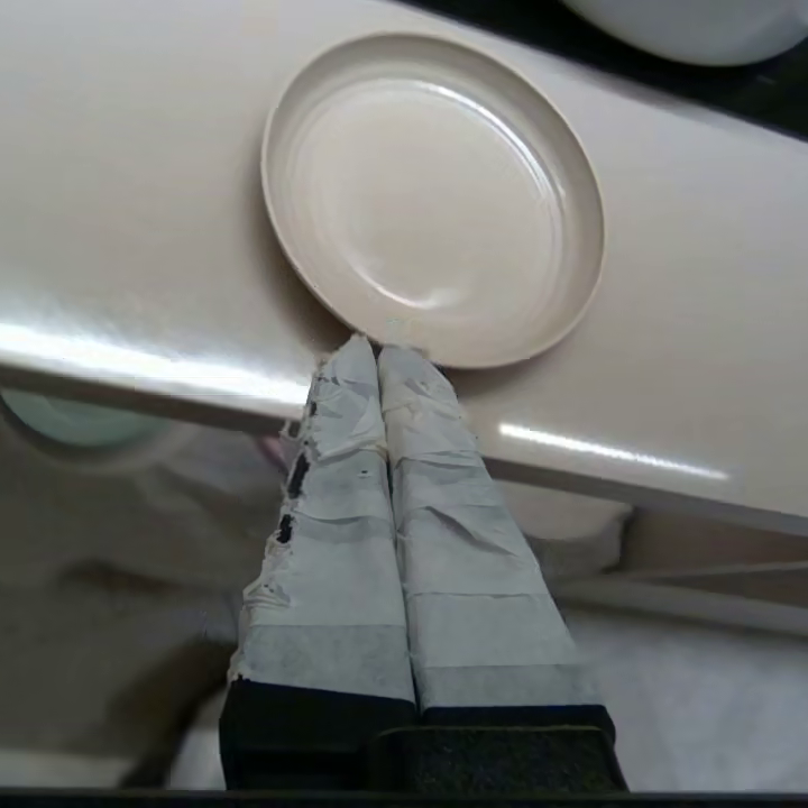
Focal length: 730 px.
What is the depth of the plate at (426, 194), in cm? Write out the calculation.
Physical size ≈ 19.5 cm
Endpoints: (267, 133), (600, 262)
Apparent size = √((600 - 267)² + (262 - 133)²) = 357 px
Distance = focal length · physical size / apparent size = 730 · 19.5 / 357 = 39.9 cm
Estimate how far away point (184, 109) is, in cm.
38.1
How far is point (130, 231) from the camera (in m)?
0.36
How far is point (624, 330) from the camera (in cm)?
42.5
